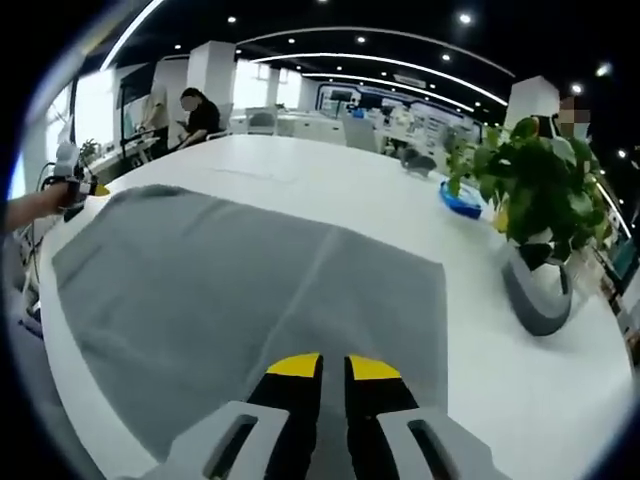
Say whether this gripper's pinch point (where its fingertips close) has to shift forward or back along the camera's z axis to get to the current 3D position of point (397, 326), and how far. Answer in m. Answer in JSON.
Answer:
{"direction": "forward", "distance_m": 0.068}

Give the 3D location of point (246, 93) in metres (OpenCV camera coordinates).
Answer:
(-1.789, -3.535, 3.401)

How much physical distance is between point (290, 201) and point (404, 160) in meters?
0.55

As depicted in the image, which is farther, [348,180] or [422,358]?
[348,180]

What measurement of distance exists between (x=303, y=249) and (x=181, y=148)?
2.22m

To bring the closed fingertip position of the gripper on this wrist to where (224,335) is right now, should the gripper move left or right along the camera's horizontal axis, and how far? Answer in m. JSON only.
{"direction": "left", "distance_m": 0.103}

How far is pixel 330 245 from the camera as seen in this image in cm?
28.4

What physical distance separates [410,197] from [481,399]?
0.46 metres

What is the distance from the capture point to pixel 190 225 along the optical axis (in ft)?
0.92

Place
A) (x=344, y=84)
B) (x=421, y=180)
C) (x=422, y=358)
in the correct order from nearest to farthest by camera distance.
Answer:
(x=422, y=358) → (x=421, y=180) → (x=344, y=84)

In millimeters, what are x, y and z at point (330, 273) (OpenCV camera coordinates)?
(3, 22, 243)

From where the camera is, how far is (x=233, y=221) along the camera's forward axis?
301 millimetres

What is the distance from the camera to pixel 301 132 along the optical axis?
2.33 metres

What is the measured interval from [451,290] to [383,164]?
603mm

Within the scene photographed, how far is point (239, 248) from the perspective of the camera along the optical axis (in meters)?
0.26

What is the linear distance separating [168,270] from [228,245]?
88 millimetres

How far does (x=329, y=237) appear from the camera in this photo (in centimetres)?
29.8

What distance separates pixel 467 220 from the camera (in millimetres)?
441

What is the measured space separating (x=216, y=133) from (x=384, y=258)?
2.23 metres

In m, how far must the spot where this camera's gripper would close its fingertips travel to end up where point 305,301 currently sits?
0.09

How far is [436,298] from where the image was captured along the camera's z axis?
23.1 centimetres

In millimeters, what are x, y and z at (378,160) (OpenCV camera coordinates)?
(196, -366, 752)

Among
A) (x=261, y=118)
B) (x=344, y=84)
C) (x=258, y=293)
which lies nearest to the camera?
(x=258, y=293)

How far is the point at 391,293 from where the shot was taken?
230 mm

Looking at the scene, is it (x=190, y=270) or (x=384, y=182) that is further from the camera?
(x=384, y=182)

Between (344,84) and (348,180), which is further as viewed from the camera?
(344,84)

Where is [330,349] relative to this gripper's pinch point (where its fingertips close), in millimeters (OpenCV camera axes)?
(-9, 27, 42)
